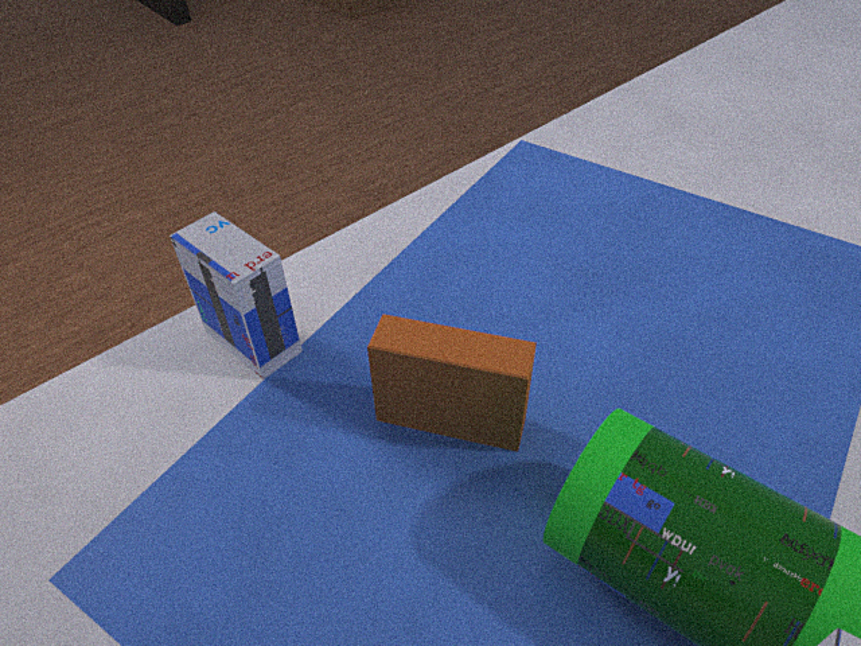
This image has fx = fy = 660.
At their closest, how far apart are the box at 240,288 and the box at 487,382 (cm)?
5.5
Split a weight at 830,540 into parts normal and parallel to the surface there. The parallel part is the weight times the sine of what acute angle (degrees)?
17
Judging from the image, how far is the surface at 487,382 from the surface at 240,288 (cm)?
12.0
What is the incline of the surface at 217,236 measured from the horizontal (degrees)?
0
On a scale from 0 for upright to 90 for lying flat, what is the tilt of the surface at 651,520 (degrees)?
55
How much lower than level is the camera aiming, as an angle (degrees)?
46
